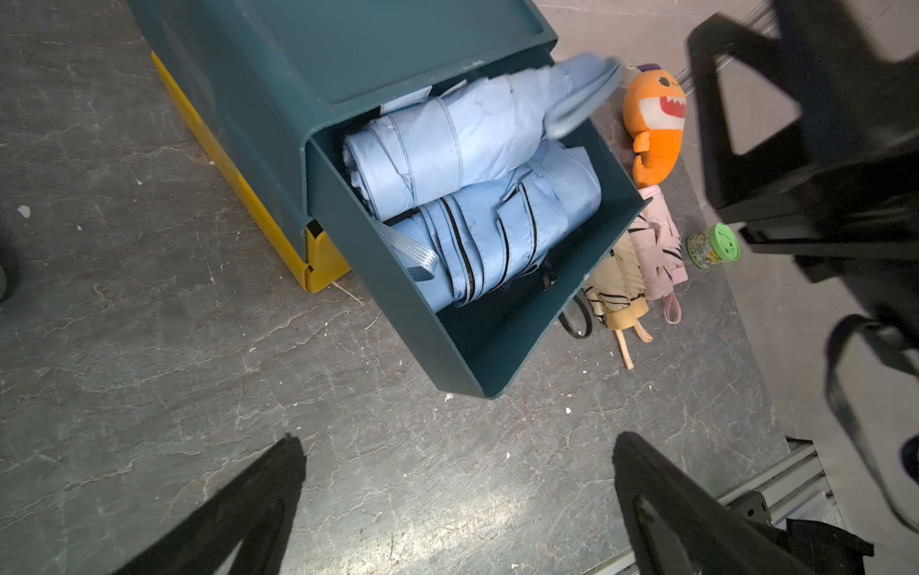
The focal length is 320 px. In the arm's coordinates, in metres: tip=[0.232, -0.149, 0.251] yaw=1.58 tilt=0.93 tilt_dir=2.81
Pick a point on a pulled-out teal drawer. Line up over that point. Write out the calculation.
Pulled-out teal drawer: at (497, 369)
Where the gripper would land: (353, 429)
Error right in the image ≈ 0.038 m
Error up in the image ≈ 0.031 m
Image right, in the arm's axes = (cos(yaw), sin(yaw)) = (cos(1.58), sin(1.58)) = (-0.009, 1.000)
Image up, in the arm's axes = (-sin(yaw), cos(yaw)) = (-1.000, -0.009)
Move = error right × image right + error up × image up = 0.038 × (-0.009, 1.000) + 0.031 × (-1.000, -0.009) = (-0.031, 0.038) m
Target = tip + move = (0.232, -0.149) + (-0.031, 0.038) = (0.201, -0.111) m
Length of the move = √((-0.031)² + 0.038²) = 0.049 m
Lined up already (within 0.02 m)? 0.049 ≥ 0.02, so no
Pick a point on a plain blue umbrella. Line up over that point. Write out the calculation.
Plain blue umbrella: at (447, 143)
Where the gripper would land: (353, 429)
Error right in the image ≈ 0.004 m
Error up in the image ≈ 0.131 m
Image right, in the arm's axes = (cos(yaw), sin(yaw)) = (cos(1.58), sin(1.58)) = (-0.009, 1.000)
Image up, in the arm's axes = (-sin(yaw), cos(yaw)) = (-1.000, -0.009)
Move = error right × image right + error up × image up = 0.004 × (-0.009, 1.000) + 0.131 × (-1.000, -0.009) = (-0.131, 0.003) m
Target = tip + move = (0.232, -0.149) + (-0.131, 0.003) = (0.101, -0.146) m
Length of the move = √((-0.131)² + 0.003²) = 0.131 m
Lined up already (within 0.02 m)? 0.131 ≥ 0.02, so no
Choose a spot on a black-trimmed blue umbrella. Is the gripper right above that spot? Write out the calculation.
Black-trimmed blue umbrella: at (497, 238)
Where the gripper would land: (353, 429)
Error right in the image ≈ 0.044 m
Error up in the image ≈ 0.099 m
Image right, in the arm's axes = (cos(yaw), sin(yaw)) = (cos(1.58), sin(1.58)) = (-0.009, 1.000)
Image up, in the arm's axes = (-sin(yaw), cos(yaw)) = (-1.000, -0.009)
Move = error right × image right + error up × image up = 0.044 × (-0.009, 1.000) + 0.099 × (-1.000, -0.009) = (-0.099, 0.043) m
Target = tip + move = (0.232, -0.149) + (-0.099, 0.043) = (0.133, -0.106) m
Length of the move = √((-0.099)² + 0.043²) = 0.108 m
Lined up (within 0.02 m)? 0.108 ≥ 0.02, so no
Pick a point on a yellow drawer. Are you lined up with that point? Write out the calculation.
Yellow drawer: at (318, 254)
Where the gripper would land: (353, 429)
Error right in the image ≈ -0.050 m
Error up in the image ≈ 0.108 m
Image right, in the arm's axes = (cos(yaw), sin(yaw)) = (cos(1.58), sin(1.58)) = (-0.009, 1.000)
Image up, in the arm's axes = (-sin(yaw), cos(yaw)) = (-1.000, -0.009)
Move = error right × image right + error up × image up = -0.050 × (-0.009, 1.000) + 0.108 × (-1.000, -0.009) = (-0.108, -0.051) m
Target = tip + move = (0.232, -0.149) + (-0.108, -0.051) = (0.124, -0.200) m
Length of the move = √((-0.108)² + (-0.051)²) = 0.119 m
Lined up (within 0.02 m)? 0.119 ≥ 0.02, so no
